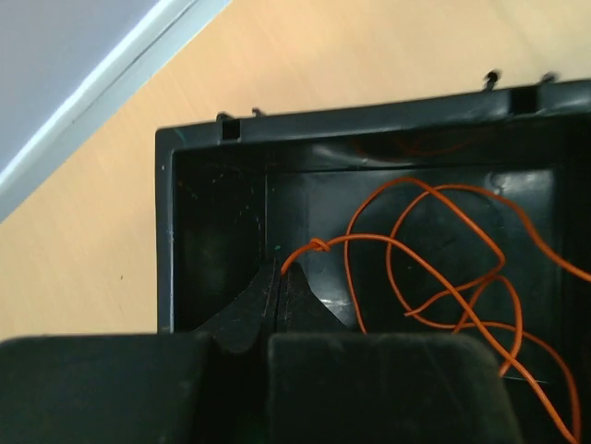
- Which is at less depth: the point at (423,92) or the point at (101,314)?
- The point at (423,92).
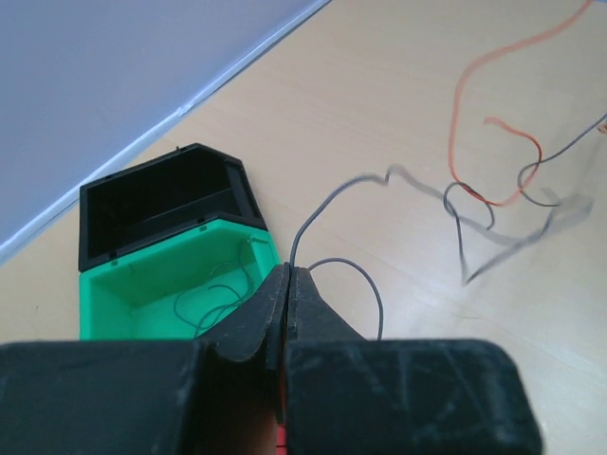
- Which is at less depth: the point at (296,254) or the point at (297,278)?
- The point at (297,278).
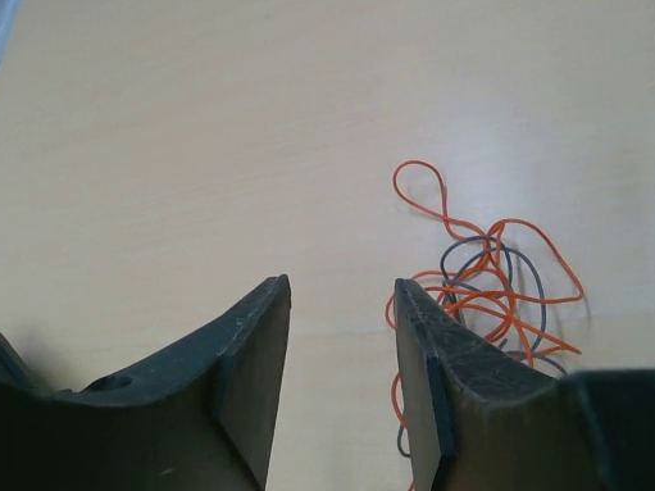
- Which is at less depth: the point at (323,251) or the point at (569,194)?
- The point at (569,194).
